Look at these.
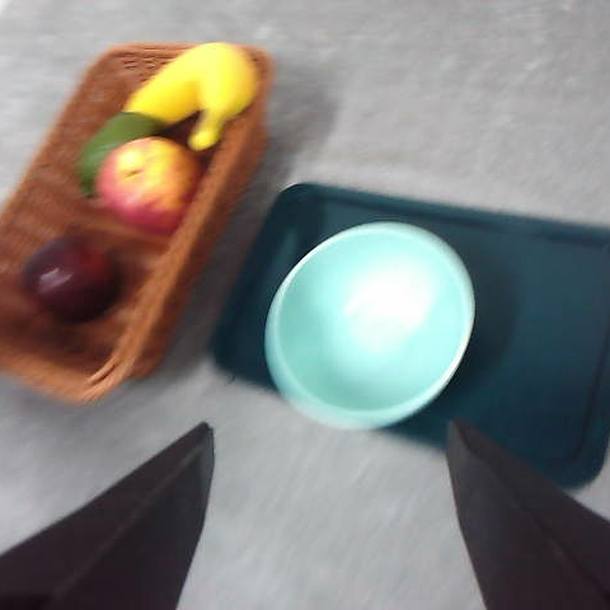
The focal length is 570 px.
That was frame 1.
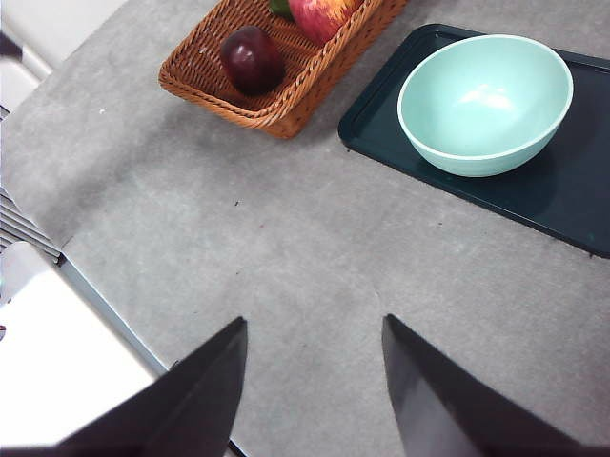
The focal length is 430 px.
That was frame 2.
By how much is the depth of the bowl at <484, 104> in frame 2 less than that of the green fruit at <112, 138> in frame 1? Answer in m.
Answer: 0.084 m
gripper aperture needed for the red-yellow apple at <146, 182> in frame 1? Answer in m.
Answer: roughly 0.070 m
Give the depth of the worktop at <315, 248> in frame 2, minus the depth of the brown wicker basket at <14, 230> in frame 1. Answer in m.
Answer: -0.106 m
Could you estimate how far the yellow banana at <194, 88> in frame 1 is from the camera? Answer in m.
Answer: roughly 0.441 m
